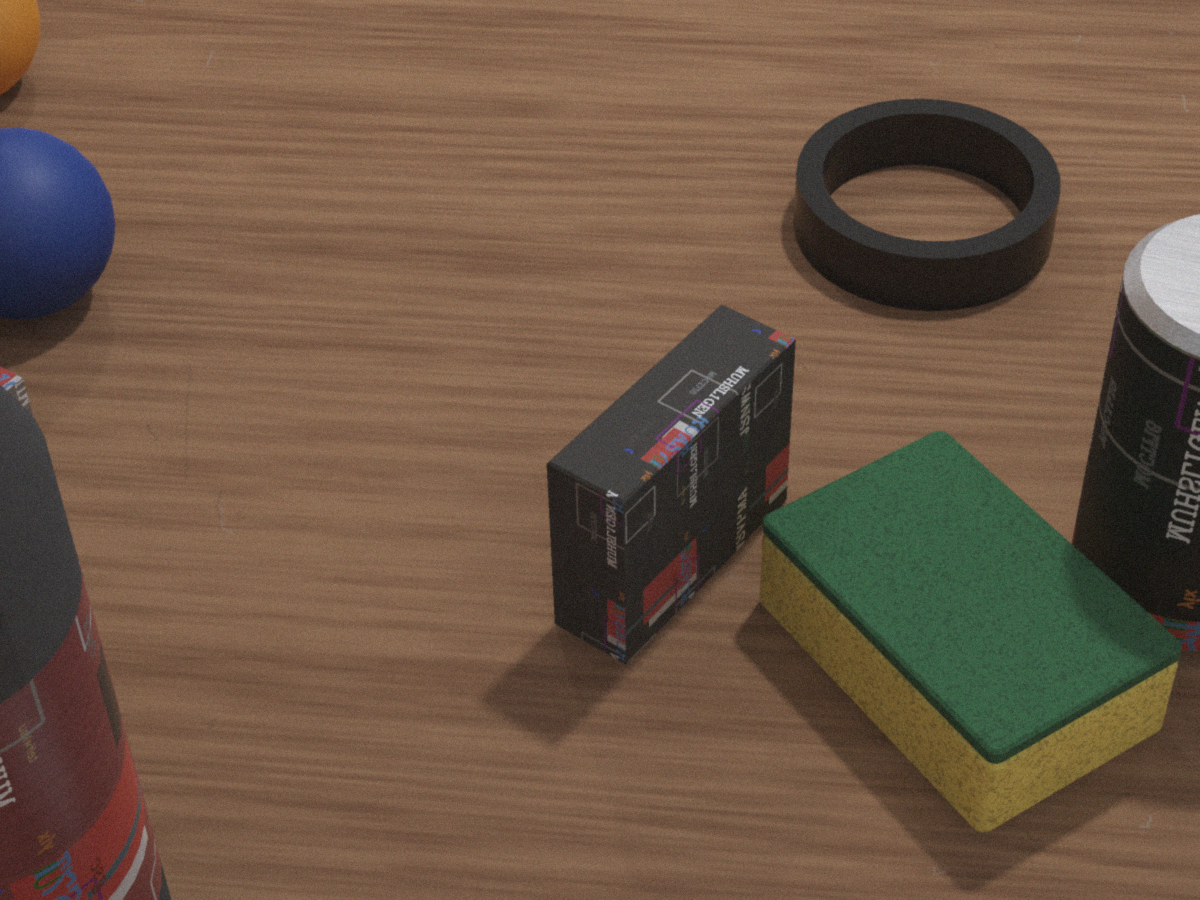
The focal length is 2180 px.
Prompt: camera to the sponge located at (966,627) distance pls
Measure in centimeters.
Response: 61.6

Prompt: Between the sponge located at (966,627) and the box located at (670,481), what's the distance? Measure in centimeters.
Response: 9.4

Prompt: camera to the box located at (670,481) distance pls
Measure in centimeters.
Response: 62.8

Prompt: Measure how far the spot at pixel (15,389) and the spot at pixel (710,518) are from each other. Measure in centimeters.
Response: 23.6

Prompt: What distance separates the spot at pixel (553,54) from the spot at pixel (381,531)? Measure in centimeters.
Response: 27.2

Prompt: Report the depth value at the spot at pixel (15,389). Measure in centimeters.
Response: 71.7

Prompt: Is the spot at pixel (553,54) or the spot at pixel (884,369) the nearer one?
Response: spot at pixel (884,369)

